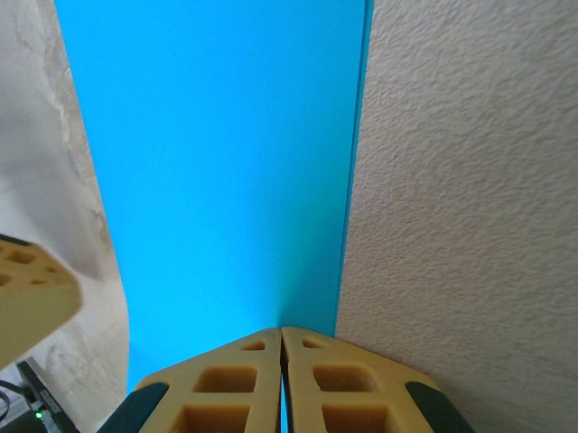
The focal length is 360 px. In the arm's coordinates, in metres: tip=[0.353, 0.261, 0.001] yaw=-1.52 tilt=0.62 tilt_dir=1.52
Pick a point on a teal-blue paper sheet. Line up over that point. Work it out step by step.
Teal-blue paper sheet: at (221, 105)
Spot straight below the gripper: (289, 342)
Error right in the image ≈ -0.016 m
Error up in the image ≈ 0.060 m
Image right, in the arm's axes = (cos(yaw), sin(yaw)) = (cos(-1.52), sin(-1.52)) = (0.051, -0.999)
Image up, in the arm's axes = (-sin(yaw), cos(yaw)) = (0.999, 0.051)
Move = error right * image right + error up * image up = -0.016 * (0.051, -0.999) + 0.060 * (0.999, 0.051) = (0.059, 0.019) m
Goal = tip + move = (0.353, 0.261) + (0.059, 0.019) = (0.412, 0.280) m
Length of the move = sqrt(0.059^2 + 0.019^2) = 0.062 m
Lined up already (within 0.02 m)? 0.062 >= 0.02, so no
